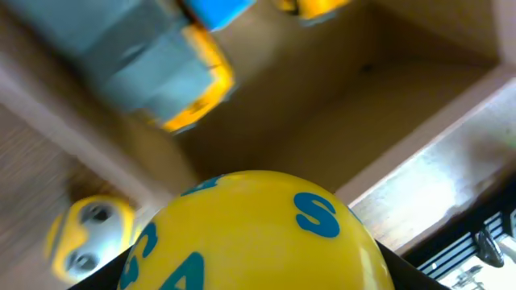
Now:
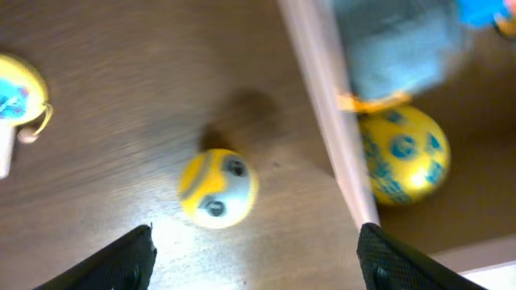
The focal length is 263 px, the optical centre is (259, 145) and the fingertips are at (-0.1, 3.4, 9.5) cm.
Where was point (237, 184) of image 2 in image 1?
[104, 229]
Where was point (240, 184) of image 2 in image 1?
[108, 226]
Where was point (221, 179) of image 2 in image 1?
[81, 232]
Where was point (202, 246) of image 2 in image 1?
out of view
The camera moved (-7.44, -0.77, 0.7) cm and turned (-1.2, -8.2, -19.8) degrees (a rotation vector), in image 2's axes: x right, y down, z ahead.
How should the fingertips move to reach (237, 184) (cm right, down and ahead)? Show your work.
In image 1: (104, 229)
Lens distortion: small
With the camera's turn undone = (104, 229) rotated by (1.2, 8.2, 19.8) degrees = (135, 170)
Parallax in x = 135 − 237 = -102 px
Pixels from centre = 135 − 259 = -124 px
Depth = (focal length × move right − pixels from centre × move ahead) / parallax = (263 × (-7.44) − (-124) × 0.7) / (-102) = (-1956.72 − (-86.8)) / (-102) = -1869.92 / (-102) = 18.3 cm
Right of the camera = (x − centre x) × depth / focal length = (237 − 259) × 18.3 / 263 = -1.5 cm
Down from the camera = (y − centre y) × depth / focal length = (184 − 145) × 18.3 / 263 = 2.7 cm
From the fingertips = (right, down, depth) − fingertips = (-1.5, 2.7, 18.3) − (-0.1, 3.4, 9.5) = (-1.4, -0.7, 8.8) cm
Would closing now pinch that exact spot? no
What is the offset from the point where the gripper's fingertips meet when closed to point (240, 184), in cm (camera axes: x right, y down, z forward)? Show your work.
In image 1: (108, 226)
Lens distortion: small
With the camera's turn undone = (108, 226) rotated by (1.2, 8.2, 19.8) degrees = (139, 169)
Parallax in x = 139 − 240 = -101 px
Pixels from centre = 139 − 259 = -120 px
Depth = (focal length × move right − pixels from centre × move ahead) / parallax = (263 × (-7.44) − (-120) × 0.7) / (-101) = (-1956.72 − (-84)) / (-101) = -1872.72 / (-101) = 18.5 cm
Right of the camera = (x − centre x) × depth / focal length = (240 − 259) × 18.5 / 263 = -1.3 cm
Down from the camera = (y − centre y) × depth / focal length = (184 − 145) × 18.5 / 263 = 2.7 cm
From the fingertips = (right, down, depth) − fingertips = (-1.3, 2.7, 18.5) − (-0.1, 3.4, 9.5) = (-1.2, -0.7, 9.0) cm
Would closing now pinch that exact spot? no
